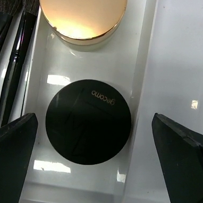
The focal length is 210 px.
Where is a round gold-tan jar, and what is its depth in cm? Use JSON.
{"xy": [83, 1], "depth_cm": 13.2}
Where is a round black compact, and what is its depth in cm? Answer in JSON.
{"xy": [88, 121], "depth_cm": 14.3}
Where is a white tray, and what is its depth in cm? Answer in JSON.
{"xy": [196, 41], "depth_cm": 17.9}
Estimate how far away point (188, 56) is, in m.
0.18
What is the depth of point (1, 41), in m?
0.17
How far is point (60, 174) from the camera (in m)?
0.18
